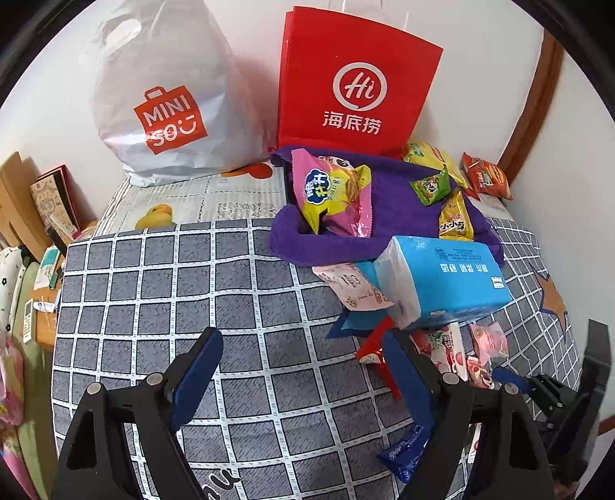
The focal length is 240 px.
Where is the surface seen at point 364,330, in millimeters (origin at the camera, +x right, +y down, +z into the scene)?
(58, 60, 215)

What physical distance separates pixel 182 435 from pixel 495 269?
361 mm

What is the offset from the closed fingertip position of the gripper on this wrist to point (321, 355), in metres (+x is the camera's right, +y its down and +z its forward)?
(0.016, 0.043, 0.068)

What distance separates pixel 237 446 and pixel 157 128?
37.3 centimetres

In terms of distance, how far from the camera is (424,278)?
0.19 m

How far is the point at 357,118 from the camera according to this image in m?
0.31

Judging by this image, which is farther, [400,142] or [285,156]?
[400,142]

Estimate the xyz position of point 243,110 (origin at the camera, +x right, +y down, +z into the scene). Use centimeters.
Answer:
(-8.4, -22.0, 27.2)

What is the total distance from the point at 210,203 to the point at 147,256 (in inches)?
4.51

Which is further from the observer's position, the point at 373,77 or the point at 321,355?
the point at 373,77

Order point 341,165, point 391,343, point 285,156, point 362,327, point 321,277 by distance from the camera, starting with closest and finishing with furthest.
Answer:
point 391,343 → point 362,327 → point 321,277 → point 341,165 → point 285,156

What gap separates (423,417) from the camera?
0.06 m

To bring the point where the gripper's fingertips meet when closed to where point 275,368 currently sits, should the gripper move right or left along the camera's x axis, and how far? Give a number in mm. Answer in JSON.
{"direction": "left", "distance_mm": 23}

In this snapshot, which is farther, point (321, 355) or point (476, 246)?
point (476, 246)

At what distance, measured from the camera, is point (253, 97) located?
29.0cm

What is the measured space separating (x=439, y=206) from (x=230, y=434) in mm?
438

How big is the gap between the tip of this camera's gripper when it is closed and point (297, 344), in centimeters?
7.9

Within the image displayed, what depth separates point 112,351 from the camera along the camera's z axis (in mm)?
161

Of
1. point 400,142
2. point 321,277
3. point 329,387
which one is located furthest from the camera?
point 400,142

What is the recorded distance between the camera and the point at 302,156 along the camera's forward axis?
9.74 inches

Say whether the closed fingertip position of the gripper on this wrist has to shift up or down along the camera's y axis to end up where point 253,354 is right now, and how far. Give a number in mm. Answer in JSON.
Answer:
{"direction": "down", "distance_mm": 40}

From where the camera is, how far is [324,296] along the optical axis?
0.23 m

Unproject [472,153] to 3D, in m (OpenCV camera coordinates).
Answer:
(0.478, -0.323, 0.485)

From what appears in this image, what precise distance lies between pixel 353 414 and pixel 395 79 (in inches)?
16.74

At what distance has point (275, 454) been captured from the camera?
13.9cm

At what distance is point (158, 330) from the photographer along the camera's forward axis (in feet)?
0.61

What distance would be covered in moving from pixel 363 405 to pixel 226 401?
4.53 inches
